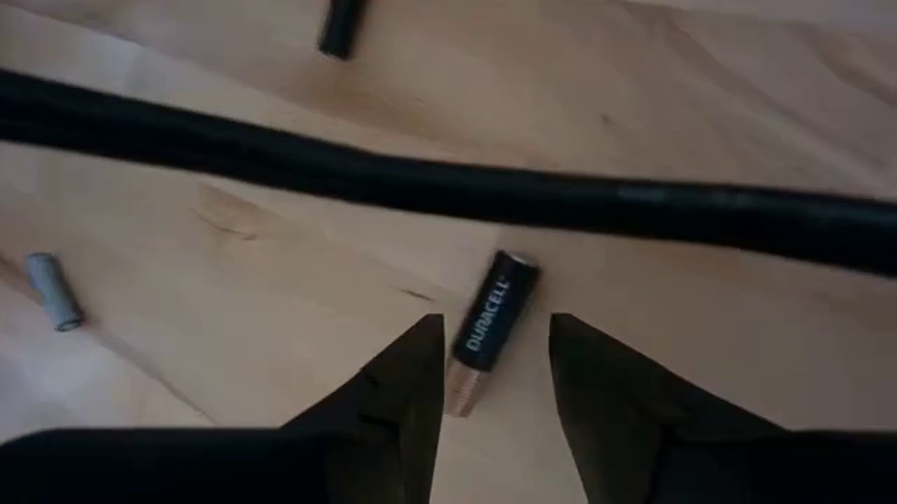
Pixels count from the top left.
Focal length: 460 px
How far in front of the tool tip does the Duracell battery at (506, 289) sit along the tool axis, ignoring sideways offset, in millimeters? No need to be exact.
Answer:
15 millimeters.
Tell me the sideways offset of the Duracell battery at (506, 289) relative to the end effector. Answer in millimeters. No need to be exact.
Answer:
Right by 5 millimeters.
